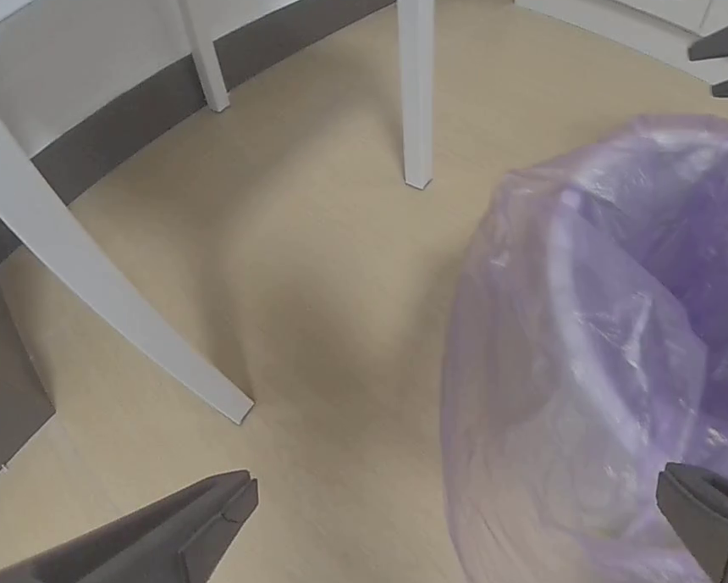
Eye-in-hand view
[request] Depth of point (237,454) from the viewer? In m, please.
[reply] 0.387
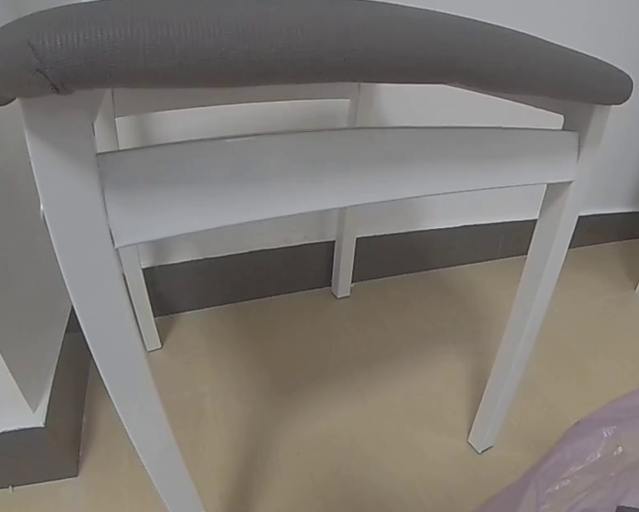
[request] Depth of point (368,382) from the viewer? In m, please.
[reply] 0.580
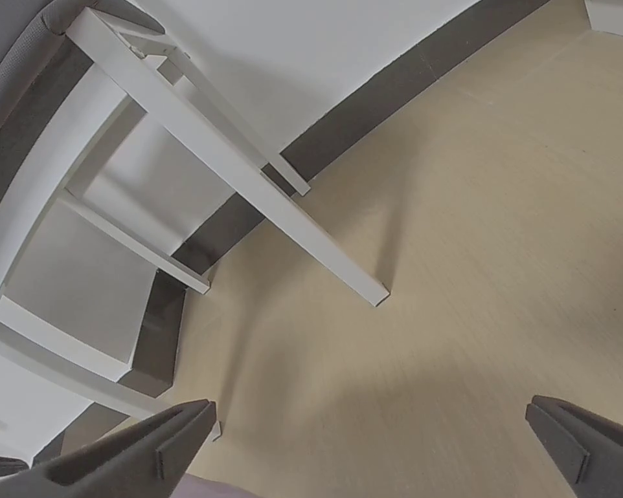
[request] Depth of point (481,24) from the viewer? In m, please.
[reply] 0.574
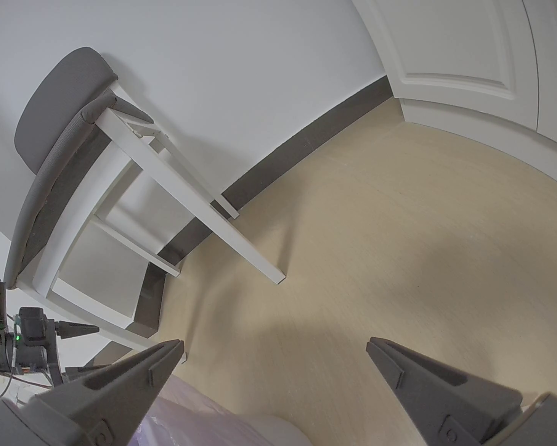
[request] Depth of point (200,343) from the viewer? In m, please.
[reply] 0.413
